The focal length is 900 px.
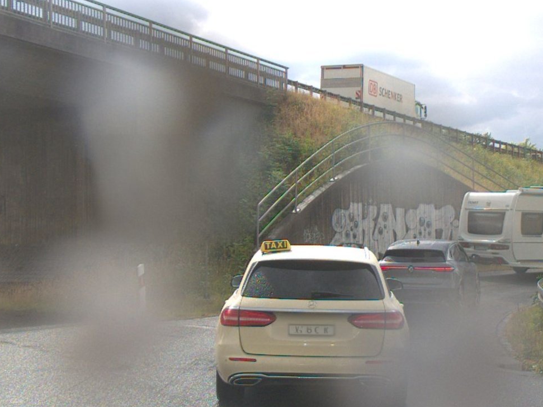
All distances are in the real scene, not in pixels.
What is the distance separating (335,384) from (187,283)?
55.1 ft

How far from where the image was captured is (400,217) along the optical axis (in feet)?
100

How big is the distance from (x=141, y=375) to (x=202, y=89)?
2053 cm

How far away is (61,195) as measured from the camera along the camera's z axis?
1141 inches

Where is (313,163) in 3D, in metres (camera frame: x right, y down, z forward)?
(1.40, -1.26, 29.90)

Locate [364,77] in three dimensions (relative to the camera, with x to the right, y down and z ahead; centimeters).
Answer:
(486, -627, 4724)

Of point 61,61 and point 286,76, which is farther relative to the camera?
point 286,76

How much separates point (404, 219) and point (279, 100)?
7248mm

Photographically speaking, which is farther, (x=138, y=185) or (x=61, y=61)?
(x=61, y=61)

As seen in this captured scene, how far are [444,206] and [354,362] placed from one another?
25.1m

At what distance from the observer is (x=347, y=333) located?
7.71m

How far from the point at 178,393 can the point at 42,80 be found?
59.0 feet

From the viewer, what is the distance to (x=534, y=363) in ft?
37.0

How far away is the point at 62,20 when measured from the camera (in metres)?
24.9

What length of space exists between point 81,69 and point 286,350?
19.7m

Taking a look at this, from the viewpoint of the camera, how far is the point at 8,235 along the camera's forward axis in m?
30.0

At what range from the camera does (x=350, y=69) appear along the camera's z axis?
47.3m

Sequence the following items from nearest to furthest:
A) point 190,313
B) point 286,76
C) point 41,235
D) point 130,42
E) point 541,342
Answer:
point 541,342, point 190,313, point 130,42, point 41,235, point 286,76

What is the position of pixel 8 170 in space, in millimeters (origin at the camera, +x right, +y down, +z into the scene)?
(-8406, -985, 30048)

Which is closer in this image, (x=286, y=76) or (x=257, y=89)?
(x=257, y=89)

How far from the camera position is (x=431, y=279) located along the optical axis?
54.7 ft

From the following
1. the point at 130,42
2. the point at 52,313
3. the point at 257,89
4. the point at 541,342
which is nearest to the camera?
the point at 541,342

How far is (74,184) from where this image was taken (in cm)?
2879
